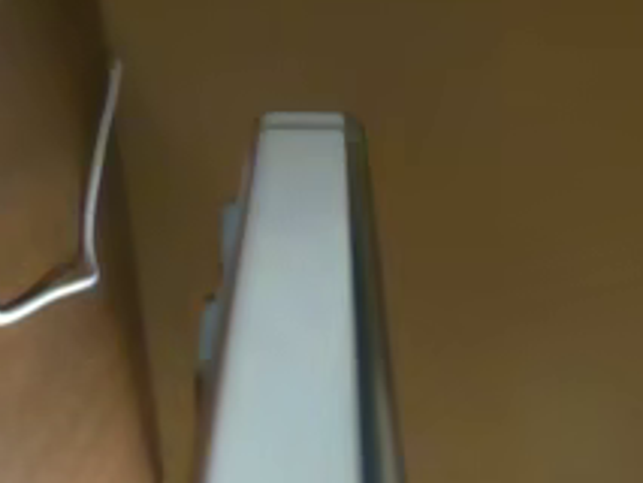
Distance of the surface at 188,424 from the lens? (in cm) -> 98.5 centimetres
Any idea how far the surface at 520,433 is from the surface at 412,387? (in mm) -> 114 millimetres
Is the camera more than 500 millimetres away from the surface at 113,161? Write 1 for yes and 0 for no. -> 1
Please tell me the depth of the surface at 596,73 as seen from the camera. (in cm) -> 83.9 centimetres
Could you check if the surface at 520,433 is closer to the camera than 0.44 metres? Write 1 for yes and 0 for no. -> 0
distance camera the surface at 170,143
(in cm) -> 90.6 centimetres
